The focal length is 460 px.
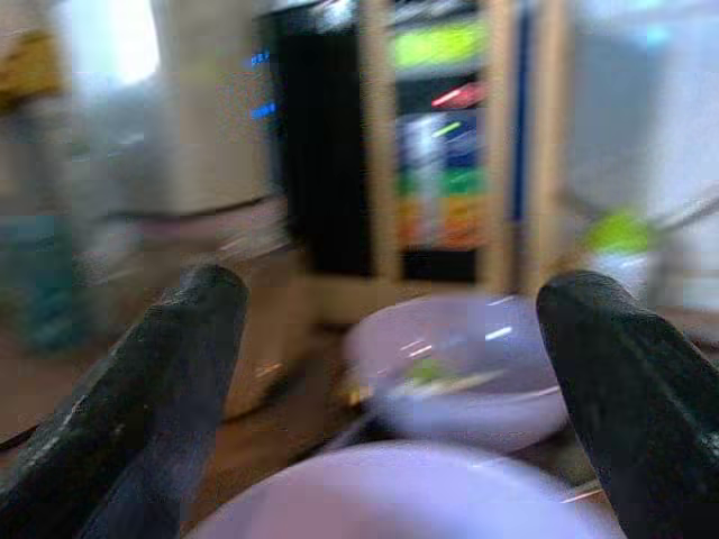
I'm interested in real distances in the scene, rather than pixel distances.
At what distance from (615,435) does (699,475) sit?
0.015 metres

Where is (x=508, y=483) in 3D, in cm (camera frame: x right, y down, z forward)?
(5.4, 8.0, 16.8)

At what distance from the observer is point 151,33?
0.840ft

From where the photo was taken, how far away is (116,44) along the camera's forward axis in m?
0.246

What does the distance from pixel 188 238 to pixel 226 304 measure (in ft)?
0.705

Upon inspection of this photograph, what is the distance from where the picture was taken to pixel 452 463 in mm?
178

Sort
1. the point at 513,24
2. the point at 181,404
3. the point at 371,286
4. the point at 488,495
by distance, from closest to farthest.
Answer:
1. the point at 181,404
2. the point at 488,495
3. the point at 513,24
4. the point at 371,286

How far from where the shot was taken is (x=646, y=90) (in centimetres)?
41.7

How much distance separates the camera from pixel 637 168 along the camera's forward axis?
436 millimetres

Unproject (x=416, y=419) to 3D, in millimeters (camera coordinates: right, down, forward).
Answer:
(27, 76, 228)

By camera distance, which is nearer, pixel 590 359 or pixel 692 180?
pixel 590 359

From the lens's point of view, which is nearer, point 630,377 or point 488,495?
point 630,377

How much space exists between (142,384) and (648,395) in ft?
0.230

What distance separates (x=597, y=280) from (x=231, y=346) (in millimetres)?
74

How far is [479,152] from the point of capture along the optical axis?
0.324m

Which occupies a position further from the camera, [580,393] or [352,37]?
[352,37]

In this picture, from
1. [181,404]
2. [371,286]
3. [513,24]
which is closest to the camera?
[181,404]

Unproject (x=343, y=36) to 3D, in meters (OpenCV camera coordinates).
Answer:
(-0.014, -0.171, 0.332)

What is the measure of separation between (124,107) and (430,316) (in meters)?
0.239

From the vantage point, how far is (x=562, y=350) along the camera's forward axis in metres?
0.088

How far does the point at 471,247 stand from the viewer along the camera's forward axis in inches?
13.62

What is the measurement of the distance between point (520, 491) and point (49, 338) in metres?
0.458

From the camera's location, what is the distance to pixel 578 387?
0.268 feet
